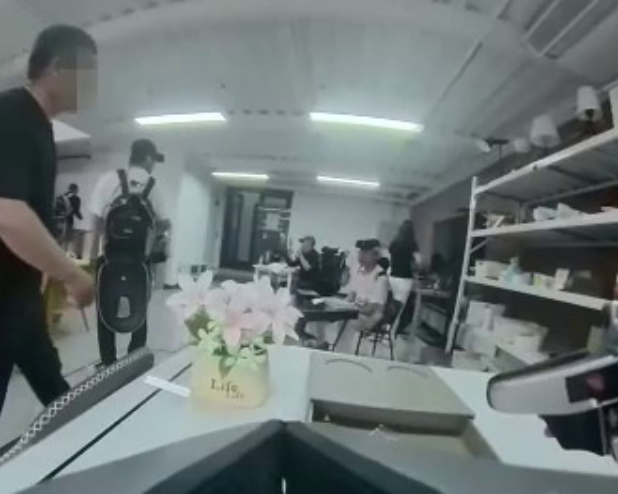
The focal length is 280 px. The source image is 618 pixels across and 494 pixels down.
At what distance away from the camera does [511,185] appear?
7.023ft

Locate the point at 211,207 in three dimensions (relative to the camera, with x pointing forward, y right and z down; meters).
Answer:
(5.304, -1.868, -0.794)

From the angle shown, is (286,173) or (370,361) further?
(286,173)

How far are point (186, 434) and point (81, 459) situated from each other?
12.2 cm

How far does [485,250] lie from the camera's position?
2682 mm

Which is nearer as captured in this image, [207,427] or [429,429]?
[207,427]

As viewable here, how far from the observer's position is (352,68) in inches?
102.90

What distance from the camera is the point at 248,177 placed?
206.53 inches

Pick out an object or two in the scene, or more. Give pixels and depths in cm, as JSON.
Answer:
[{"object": "white worktop", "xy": [141, 406], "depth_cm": 30.1}]

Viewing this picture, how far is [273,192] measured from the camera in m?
5.288

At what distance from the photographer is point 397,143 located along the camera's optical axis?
4.183 meters

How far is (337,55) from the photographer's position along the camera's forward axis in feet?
8.009

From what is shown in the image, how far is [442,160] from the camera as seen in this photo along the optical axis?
14.685 feet

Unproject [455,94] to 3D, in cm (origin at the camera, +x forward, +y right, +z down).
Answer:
(272.8, 153.5, -160.3)

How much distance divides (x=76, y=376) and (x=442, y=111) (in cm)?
433.9

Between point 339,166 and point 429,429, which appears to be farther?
point 339,166

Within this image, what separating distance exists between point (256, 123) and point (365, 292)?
9.541 ft

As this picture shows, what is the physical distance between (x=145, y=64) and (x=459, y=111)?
3.434 m
